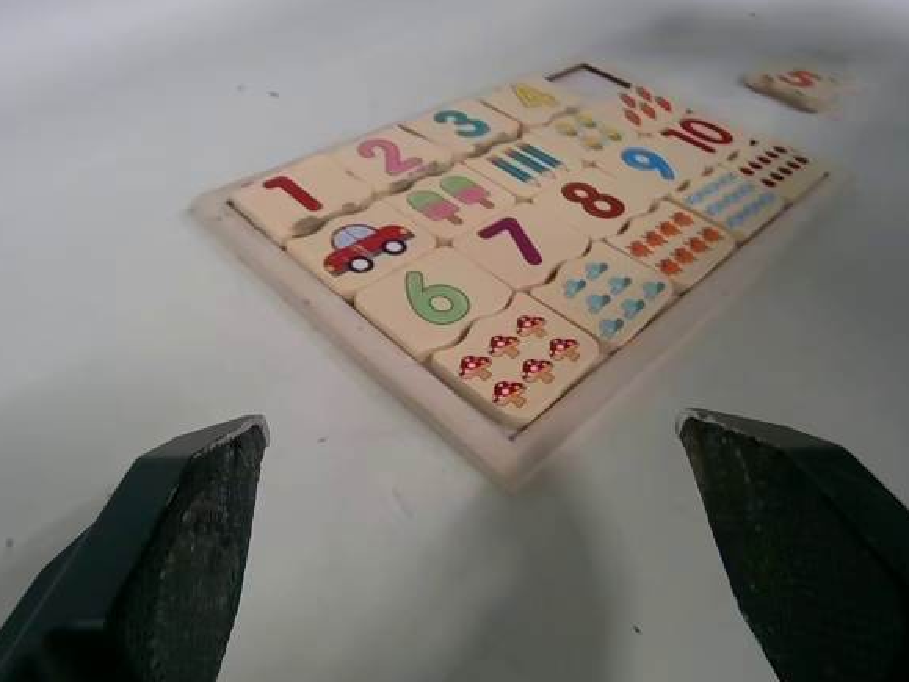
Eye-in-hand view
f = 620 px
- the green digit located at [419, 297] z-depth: 6.3 inches.
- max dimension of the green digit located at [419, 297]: 0.7 inches.
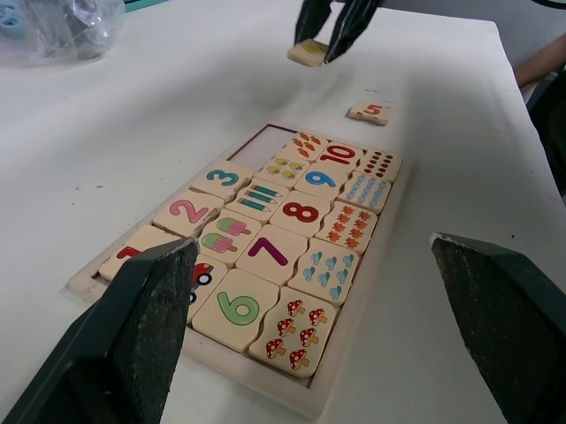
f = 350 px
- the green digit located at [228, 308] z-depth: 6.1 inches.
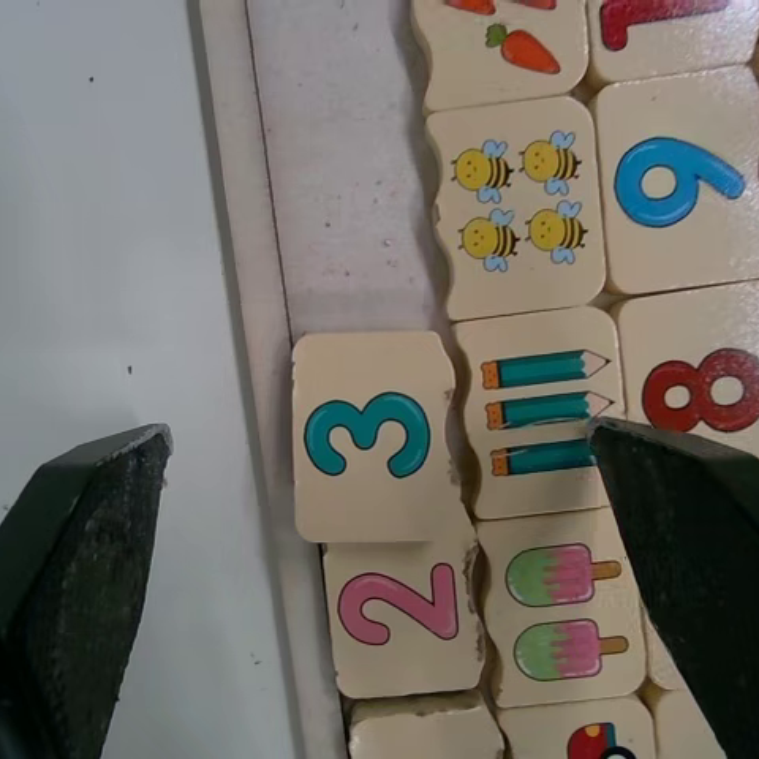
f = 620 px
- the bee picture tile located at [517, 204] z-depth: 4.2 inches.
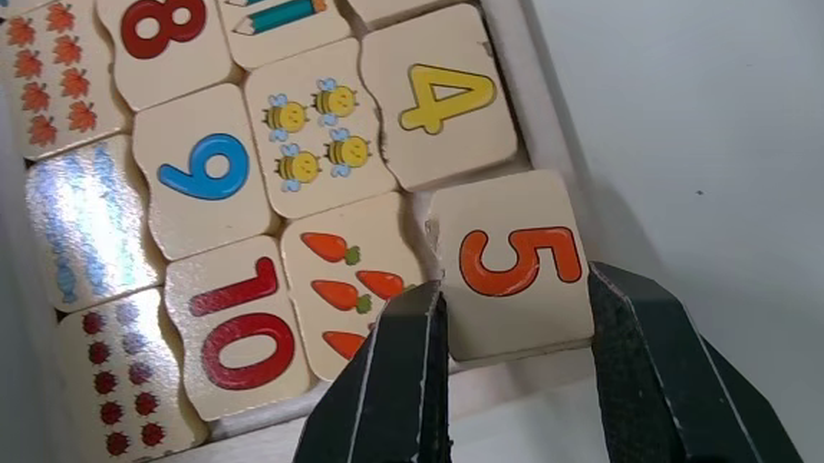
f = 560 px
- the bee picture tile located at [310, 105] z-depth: 4.8 inches.
